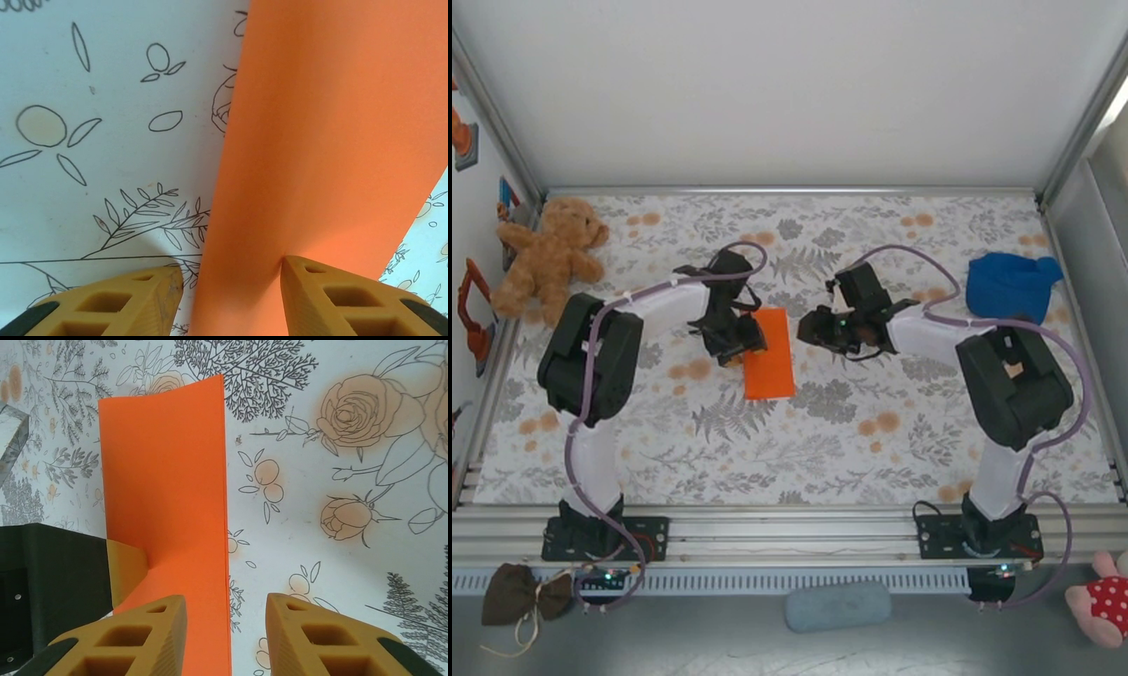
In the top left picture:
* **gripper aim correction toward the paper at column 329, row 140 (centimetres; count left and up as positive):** -2.8, 4.6
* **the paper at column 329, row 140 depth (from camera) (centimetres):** 7.7
